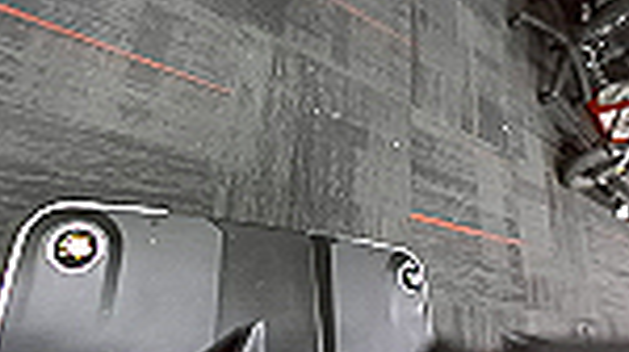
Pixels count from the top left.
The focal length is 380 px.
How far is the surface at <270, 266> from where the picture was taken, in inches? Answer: about 22.7 inches
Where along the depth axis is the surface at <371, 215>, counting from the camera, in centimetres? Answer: about 107.9 centimetres
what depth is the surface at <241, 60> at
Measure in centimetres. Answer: about 93.7 centimetres
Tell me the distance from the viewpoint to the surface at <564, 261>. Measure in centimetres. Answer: about 168.4 centimetres
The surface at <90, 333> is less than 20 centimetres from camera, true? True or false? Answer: false
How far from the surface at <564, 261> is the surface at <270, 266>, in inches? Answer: about 64.6 inches
